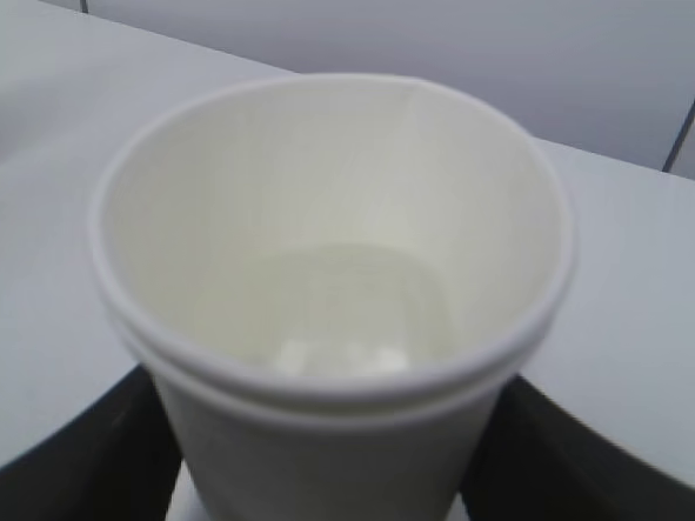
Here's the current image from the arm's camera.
What distance lies between the cup at pixel (319, 472) and the tips of the gripper? I need it in mm. 47
